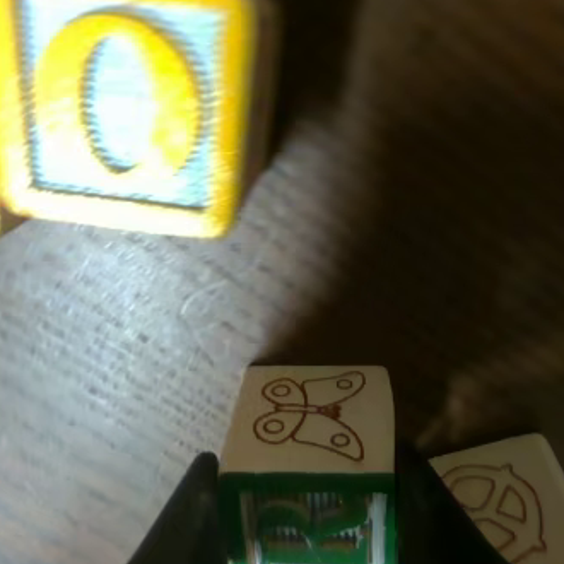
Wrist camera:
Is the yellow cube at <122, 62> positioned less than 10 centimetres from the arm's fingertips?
Yes

